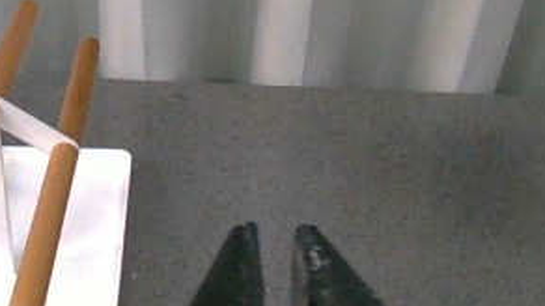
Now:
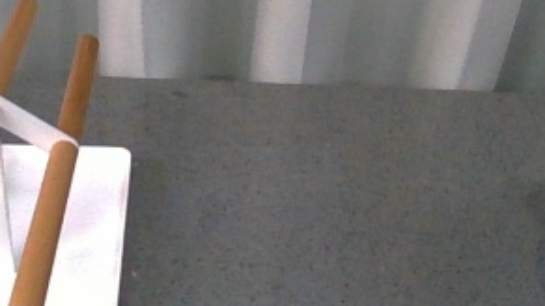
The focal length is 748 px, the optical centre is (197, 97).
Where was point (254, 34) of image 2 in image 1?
[255, 36]
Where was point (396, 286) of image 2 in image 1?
[395, 288]
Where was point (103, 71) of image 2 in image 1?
[104, 73]
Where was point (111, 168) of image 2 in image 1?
[111, 170]
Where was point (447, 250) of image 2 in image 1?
[446, 253]
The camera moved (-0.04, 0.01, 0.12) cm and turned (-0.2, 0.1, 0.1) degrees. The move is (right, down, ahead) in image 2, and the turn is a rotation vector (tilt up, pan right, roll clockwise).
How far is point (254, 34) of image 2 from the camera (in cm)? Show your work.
Match in image 1: (255, 36)
Lens distortion: small
With the camera's turn undone = (255, 36) rotated by (0.2, -0.1, -0.1) degrees = (254, 33)
Disparity in y = 33 − 34 = -1 px, too small to triangulate
Depth by eye ≈ 68.5 cm
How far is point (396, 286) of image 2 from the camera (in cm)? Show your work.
Match in image 1: (395, 288)
Lens distortion: small
With the camera's turn undone = (395, 288) rotated by (0.2, -0.1, -0.1) degrees = (394, 285)
Disparity in x = 394 − 396 = -2 px, too small to triangulate
Depth by eye ≈ 48.1 cm
